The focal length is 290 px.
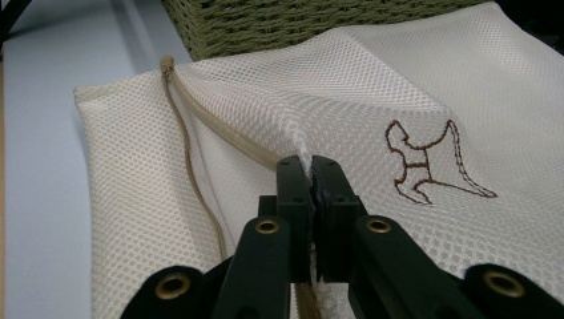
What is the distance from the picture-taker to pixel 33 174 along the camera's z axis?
0.669ft

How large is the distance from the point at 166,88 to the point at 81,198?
105mm

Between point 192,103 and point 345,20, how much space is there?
0.165 meters

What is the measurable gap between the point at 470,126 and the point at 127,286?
287mm

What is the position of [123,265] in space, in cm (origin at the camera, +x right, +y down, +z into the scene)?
(-9.3, 6.2, 16.8)

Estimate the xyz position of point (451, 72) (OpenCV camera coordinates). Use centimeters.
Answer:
(16.9, -8.6, 28.6)

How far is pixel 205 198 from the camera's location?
0.197 metres

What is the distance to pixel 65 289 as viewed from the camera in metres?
0.165

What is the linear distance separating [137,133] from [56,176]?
6.2 centimetres

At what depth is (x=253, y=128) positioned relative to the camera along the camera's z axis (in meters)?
0.169

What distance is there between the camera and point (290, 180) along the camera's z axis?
9.0 centimetres

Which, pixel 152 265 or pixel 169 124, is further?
pixel 169 124

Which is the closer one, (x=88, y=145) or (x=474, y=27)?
(x=88, y=145)

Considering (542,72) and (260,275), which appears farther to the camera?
(542,72)

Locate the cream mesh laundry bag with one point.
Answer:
(371,85)

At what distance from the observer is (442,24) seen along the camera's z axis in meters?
0.309

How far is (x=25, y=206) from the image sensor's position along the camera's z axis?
190 mm

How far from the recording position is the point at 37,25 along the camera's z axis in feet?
0.981
